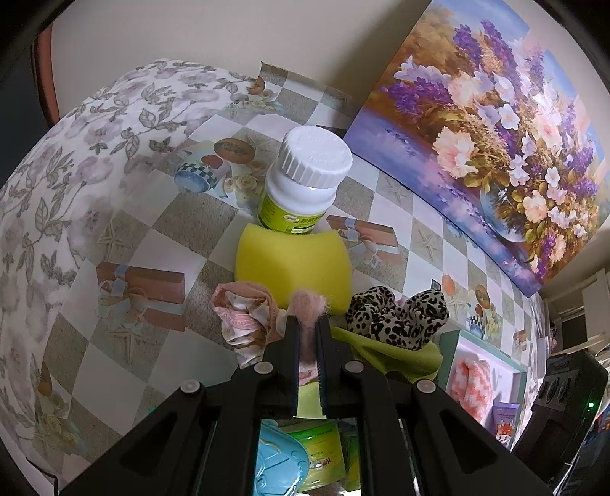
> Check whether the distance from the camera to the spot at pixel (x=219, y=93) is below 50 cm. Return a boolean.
true
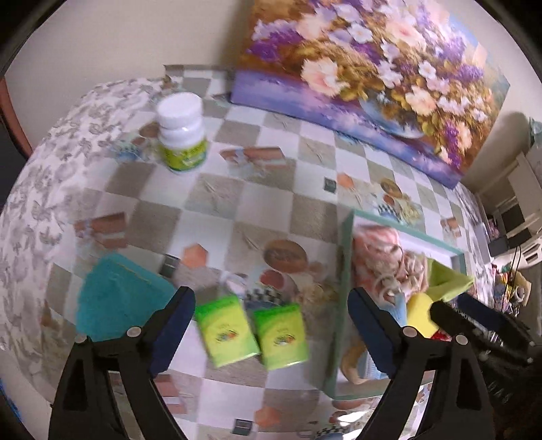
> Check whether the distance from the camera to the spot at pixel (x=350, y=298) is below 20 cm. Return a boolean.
true
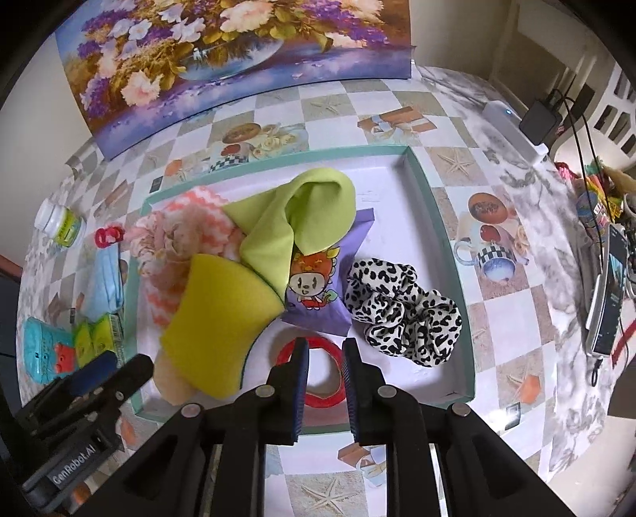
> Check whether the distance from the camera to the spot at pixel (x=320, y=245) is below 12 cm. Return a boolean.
false
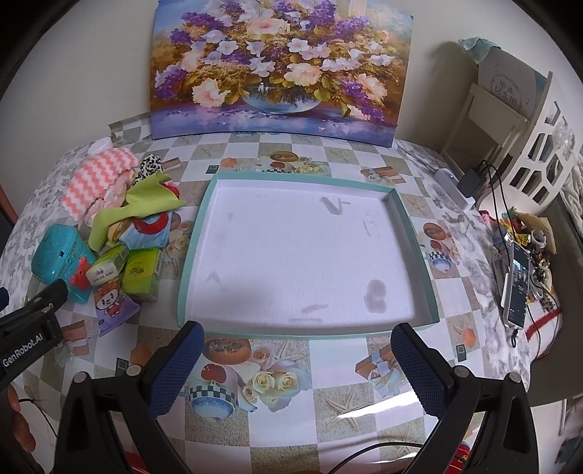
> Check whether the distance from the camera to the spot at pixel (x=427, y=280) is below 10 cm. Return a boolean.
false
